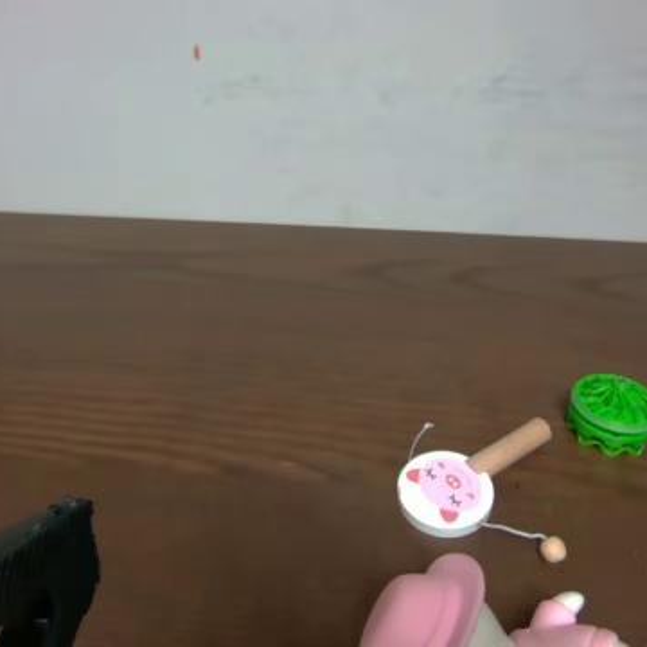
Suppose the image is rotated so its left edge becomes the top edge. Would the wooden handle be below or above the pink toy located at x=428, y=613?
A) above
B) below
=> B
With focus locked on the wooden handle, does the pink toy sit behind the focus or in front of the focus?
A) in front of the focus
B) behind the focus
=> A
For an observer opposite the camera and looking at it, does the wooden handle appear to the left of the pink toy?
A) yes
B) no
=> A
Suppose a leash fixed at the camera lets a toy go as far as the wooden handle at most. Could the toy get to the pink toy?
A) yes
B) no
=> A
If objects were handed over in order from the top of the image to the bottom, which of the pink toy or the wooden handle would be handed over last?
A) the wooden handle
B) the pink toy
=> B
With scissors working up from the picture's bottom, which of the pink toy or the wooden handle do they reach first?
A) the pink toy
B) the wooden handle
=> A
